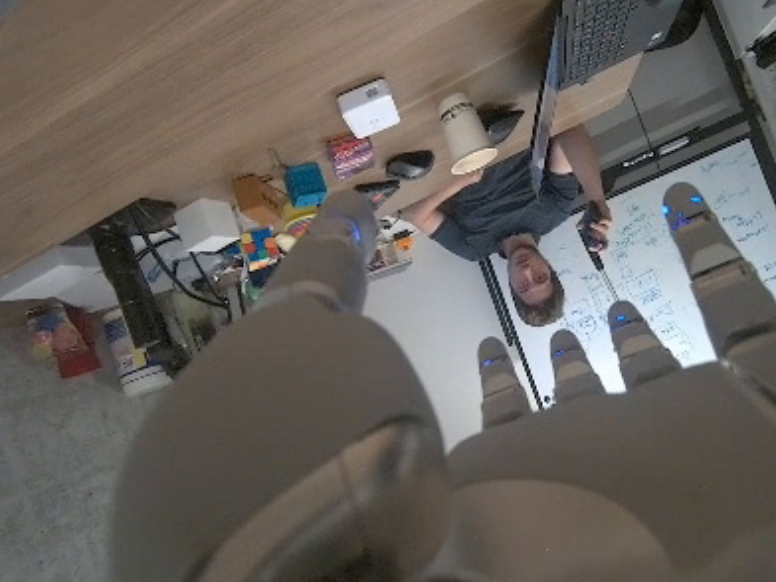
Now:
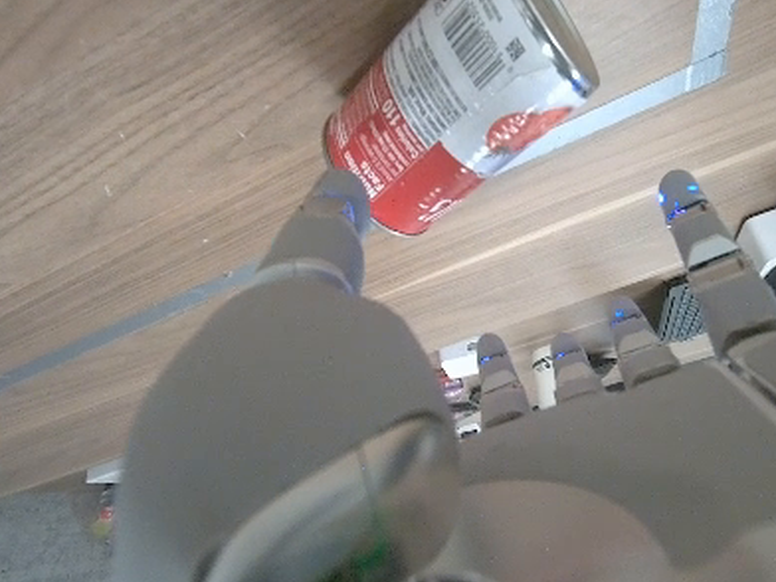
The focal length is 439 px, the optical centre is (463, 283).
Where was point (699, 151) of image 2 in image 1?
out of view
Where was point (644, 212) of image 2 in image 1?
out of view
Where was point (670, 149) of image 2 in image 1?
out of view
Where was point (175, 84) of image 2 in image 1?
out of view
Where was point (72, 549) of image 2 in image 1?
[18, 378]
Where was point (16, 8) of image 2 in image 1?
out of view
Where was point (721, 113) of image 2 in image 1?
out of view
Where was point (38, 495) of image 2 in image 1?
out of view
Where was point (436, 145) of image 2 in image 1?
out of view
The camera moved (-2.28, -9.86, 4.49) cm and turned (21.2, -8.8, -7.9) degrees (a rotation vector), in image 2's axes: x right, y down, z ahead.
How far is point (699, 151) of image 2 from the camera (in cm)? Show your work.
Match in image 1: out of view, so can't triangulate
Depth ~ 31.2 cm
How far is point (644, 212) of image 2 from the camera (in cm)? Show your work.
Match in image 1: out of view, so can't triangulate
Depth ~ 36.8 cm
